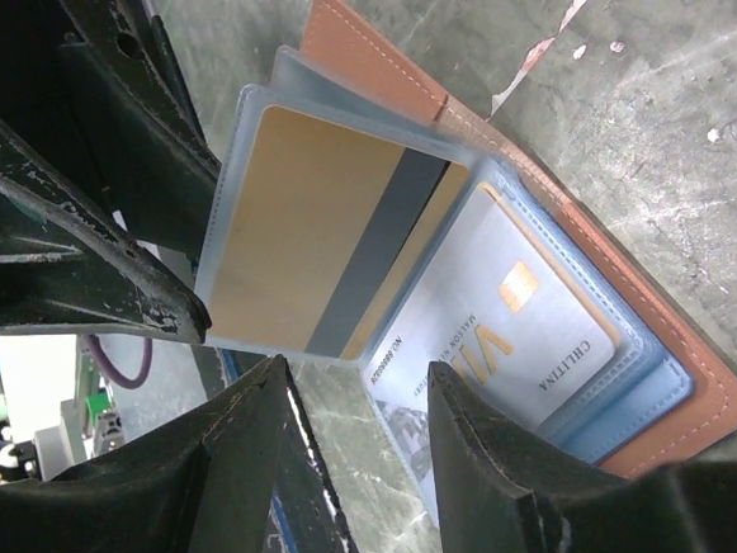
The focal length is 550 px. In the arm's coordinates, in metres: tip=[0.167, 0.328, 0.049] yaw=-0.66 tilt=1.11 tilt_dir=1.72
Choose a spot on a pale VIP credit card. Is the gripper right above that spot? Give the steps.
Pale VIP credit card: at (494, 317)
Going straight down, the gripper lands at: (430, 354)
Offset right in the picture ~ 0.024 m
Offset up in the picture ~ 0.016 m
Picture right, in the arm's axes = (cos(yaw), sin(yaw)) = (cos(-0.66), sin(-0.66)) = (0.790, -0.613)
Picture up, in the arm's axes = (-sin(yaw), cos(yaw)) = (0.613, 0.790)
Move = offset right * picture right + offset up * picture up = 0.024 * (0.790, -0.613) + 0.016 * (0.613, 0.790) = (0.029, -0.002) m
New position = tip + move = (0.167, 0.328) + (0.029, -0.002) = (0.196, 0.326) m
Distance to move = sqrt(0.029**2 + (-0.002)**2) = 0.029 m
Lined up (within 0.02 m)? 0.029 >= 0.02, so no
